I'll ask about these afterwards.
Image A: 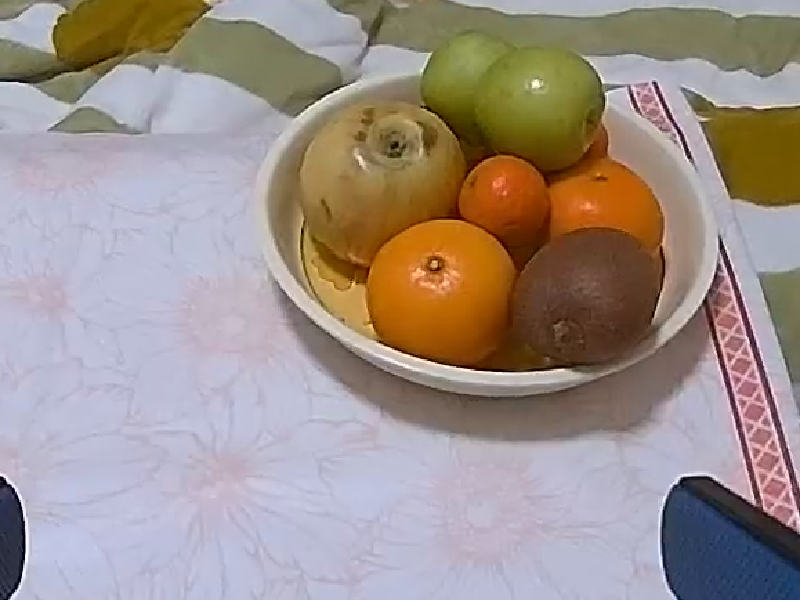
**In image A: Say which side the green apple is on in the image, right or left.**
Right

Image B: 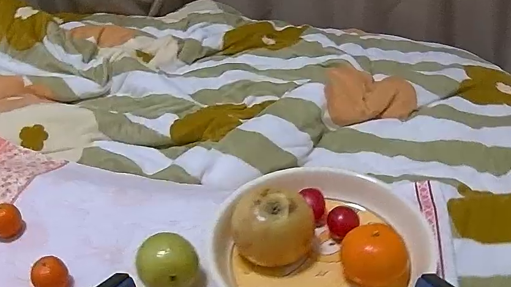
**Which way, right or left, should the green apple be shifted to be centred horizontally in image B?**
Right

